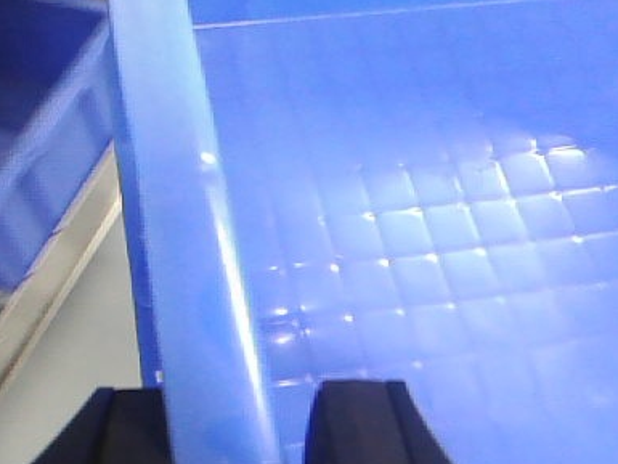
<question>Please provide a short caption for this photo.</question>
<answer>Gripper at the edge of a blue bin</answer>
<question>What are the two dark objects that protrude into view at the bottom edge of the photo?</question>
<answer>They are the fingers of a gripper.</answer>
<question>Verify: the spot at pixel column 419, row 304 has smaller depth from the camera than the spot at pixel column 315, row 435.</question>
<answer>no</answer>
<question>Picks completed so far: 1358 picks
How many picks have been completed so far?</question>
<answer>1358 picks</answer>
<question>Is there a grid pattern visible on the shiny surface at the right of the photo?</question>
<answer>Yes, there is.</answer>
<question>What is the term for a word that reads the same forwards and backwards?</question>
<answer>A palindrome</answer>
